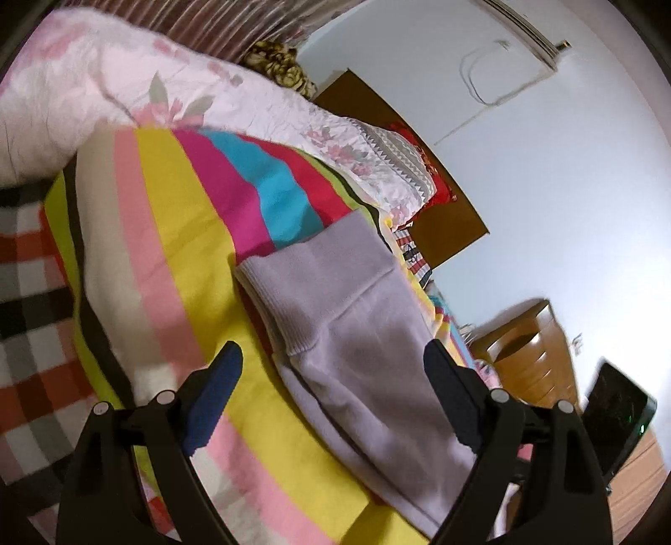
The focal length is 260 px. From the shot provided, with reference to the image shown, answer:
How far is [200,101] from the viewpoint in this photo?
33.5 centimetres

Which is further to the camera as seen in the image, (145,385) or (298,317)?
(298,317)

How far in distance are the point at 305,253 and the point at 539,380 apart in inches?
77.36

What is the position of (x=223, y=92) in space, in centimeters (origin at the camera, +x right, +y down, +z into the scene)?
(-20.9, -34.8, 36.9)

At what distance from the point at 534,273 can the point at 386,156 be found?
3.981 feet

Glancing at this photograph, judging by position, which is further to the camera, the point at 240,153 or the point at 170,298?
the point at 240,153

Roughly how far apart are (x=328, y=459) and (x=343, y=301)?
0.11 m

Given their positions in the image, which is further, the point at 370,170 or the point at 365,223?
the point at 370,170

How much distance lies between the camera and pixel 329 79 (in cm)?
153.4

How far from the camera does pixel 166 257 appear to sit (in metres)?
0.14

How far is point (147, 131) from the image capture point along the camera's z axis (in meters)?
0.18

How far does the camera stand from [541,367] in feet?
4.18

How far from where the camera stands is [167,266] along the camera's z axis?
5.23 inches

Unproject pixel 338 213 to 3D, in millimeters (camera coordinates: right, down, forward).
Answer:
(5, -69, 283)

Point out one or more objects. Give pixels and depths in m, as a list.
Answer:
- striped blanket (176, 234): 0.145 m

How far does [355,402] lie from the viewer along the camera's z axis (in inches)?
5.99

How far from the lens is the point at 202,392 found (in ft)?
0.24

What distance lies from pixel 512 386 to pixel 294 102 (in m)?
2.07
